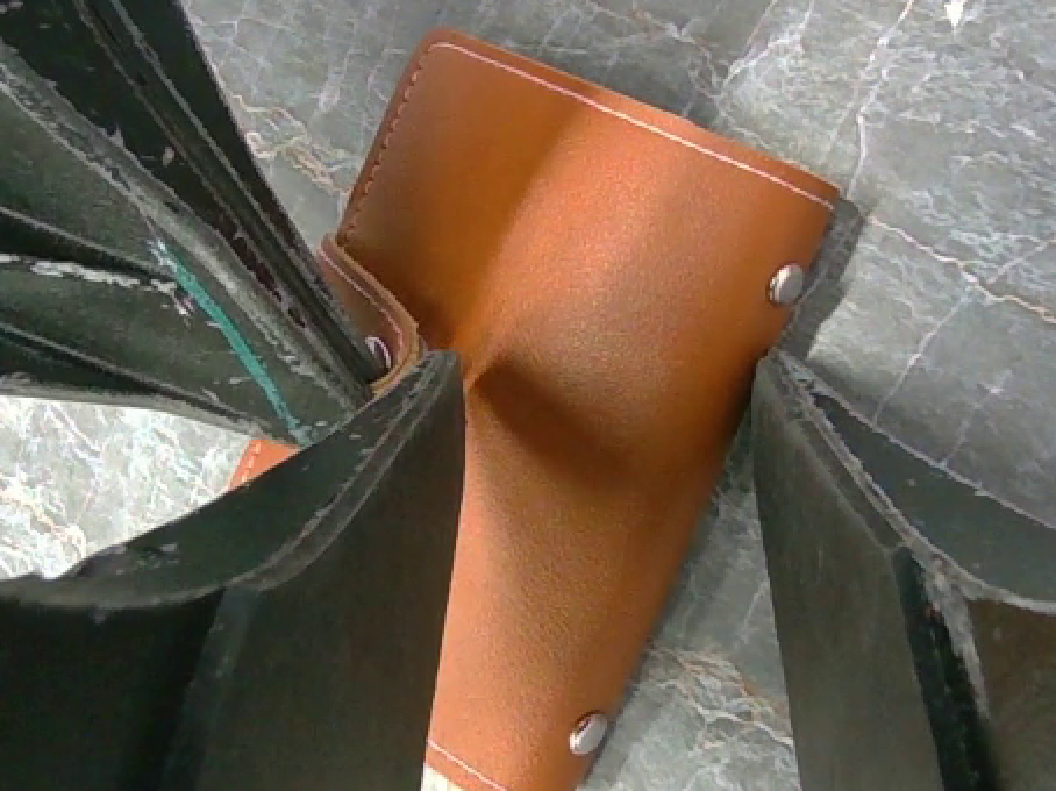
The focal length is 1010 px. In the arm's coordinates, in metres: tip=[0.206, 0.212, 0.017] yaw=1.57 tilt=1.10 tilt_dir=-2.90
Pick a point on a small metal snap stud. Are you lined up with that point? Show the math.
Small metal snap stud: pixel (792, 278)
Where the gripper would land, going straight down: (607, 370)
Gap right in the picture ≈ 0.026 m
Gap up in the picture ≈ 0.013 m
Picture right, in the arm's axes = (cos(yaw), sin(yaw)) = (cos(1.57), sin(1.57)) = (0.001, 1.000)
Picture up, in the arm's axes = (-sin(yaw), cos(yaw)) = (-1.000, 0.001)
Move = gap right × picture right + gap up × picture up = 0.026 × (0.001, 1.000) + 0.013 × (-1.000, 0.001) = (-0.013, 0.026) m
Goal = tip + move = (0.206, 0.212) + (-0.013, 0.026) = (0.193, 0.238) m
Length of the move = √((-0.013)² + 0.026²) = 0.029 m
Lined up (within 0.02 m)? 0.029 ≥ 0.02, so no
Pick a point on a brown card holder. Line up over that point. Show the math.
Brown card holder: pixel (578, 240)
Where the gripper would land, going straight down: (607, 370)
Gap right in the picture ≈ -0.004 m
Gap up in the picture ≈ 0.020 m
Picture right, in the arm's axes = (cos(yaw), sin(yaw)) = (cos(1.57), sin(1.57)) = (0.001, 1.000)
Picture up, in the arm's axes = (-sin(yaw), cos(yaw)) = (-1.000, 0.001)
Move = gap right × picture right + gap up × picture up = -0.004 × (0.001, 1.000) + 0.020 × (-1.000, 0.001) = (-0.020, -0.004) m
Goal = tip + move = (0.206, 0.212) + (-0.020, -0.004) = (0.186, 0.208) m
Length of the move = √((-0.020)² + (-0.004)²) = 0.02040 m
Lined up already (within 0.02 m)? 0.02040 ≥ 0.02, so no
